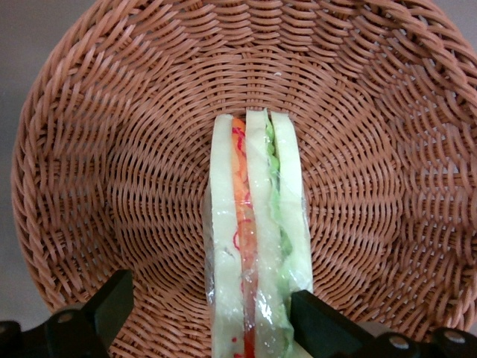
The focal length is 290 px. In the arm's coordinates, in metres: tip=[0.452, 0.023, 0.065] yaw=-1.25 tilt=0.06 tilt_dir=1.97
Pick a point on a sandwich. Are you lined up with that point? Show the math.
Sandwich: pixel (257, 246)
Where the gripper would land: (219, 275)
Gap right in the image ~ 0.021 m
Gap up in the image ~ 0.020 m
Image right, in the arm's axes = (cos(yaw), sin(yaw)) = (cos(-1.25), sin(-1.25)) = (0.315, -0.949)
Image up, in the arm's axes = (-sin(yaw), cos(yaw)) = (0.949, 0.315)
Move = gap right * image right + gap up * image up = 0.021 * (0.315, -0.949) + 0.020 * (0.949, 0.315) = (0.026, -0.014) m
Target = tip + move = (0.452, 0.023) + (0.026, -0.014) = (0.478, 0.009) m
Length of the move = sqrt(0.026**2 + (-0.014)**2) = 0.030 m
Lined up (within 0.02 m)? 0.030 >= 0.02, so no
